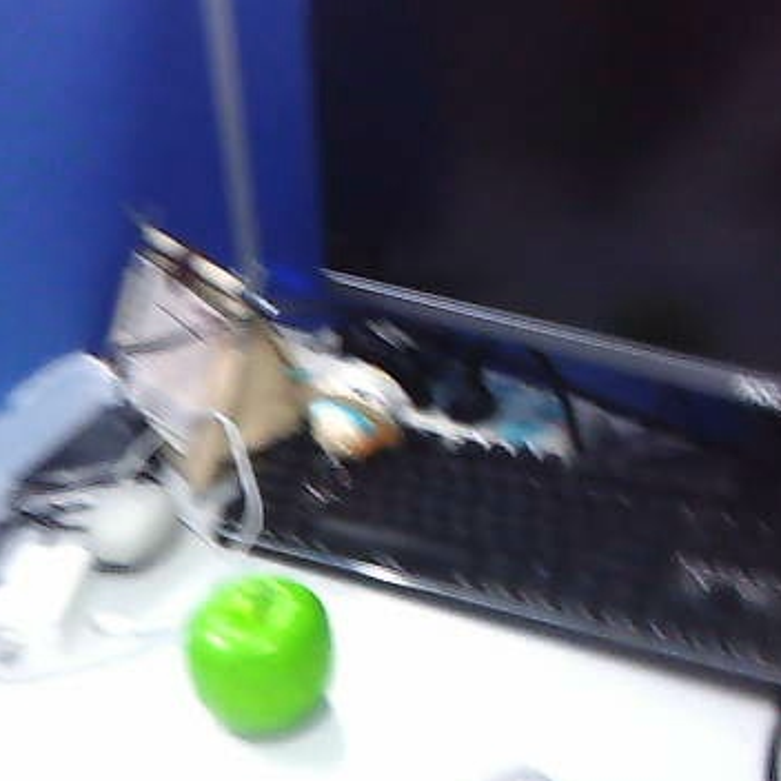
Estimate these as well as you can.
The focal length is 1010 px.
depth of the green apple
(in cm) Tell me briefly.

50.3 centimeters or so.

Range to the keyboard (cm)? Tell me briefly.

Maybe 57.1 centimeters.

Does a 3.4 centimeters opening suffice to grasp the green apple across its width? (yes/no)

No.

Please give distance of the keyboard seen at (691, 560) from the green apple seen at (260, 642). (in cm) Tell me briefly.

approx 25.0 centimeters

